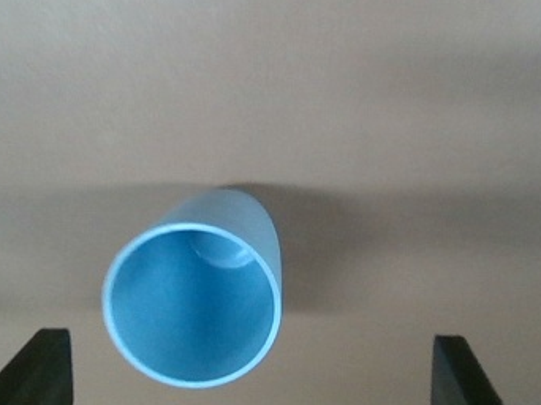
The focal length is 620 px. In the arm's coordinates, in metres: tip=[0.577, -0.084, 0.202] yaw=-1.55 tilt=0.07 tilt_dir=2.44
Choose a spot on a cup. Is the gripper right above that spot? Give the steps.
Cup: pixel (195, 309)
Going straight down, the gripper lands at: (290, 191)
Gap right in the picture ≈ -0.051 m
Gap up in the picture ≈ -0.056 m
Picture right, in the arm's axes = (cos(yaw), sin(yaw)) = (cos(-1.55), sin(-1.55)) = (0.021, -1.000)
Picture up, in the arm's axes = (-sin(yaw), cos(yaw)) = (1.000, 0.021)
Move = gap right · picture right + gap up · picture up = -0.051 · (0.021, -1.000) + (-0.056) · (1.000, 0.021) = (-0.057, 0.050) m
Goal = tip + move = (0.577, -0.084) + (-0.057, 0.050) = (0.520, -0.034) m
Distance to move = √((-0.057)² + 0.050²) = 0.076 m
Lined up (within 0.02 m)? 0.076 ≥ 0.02, so no
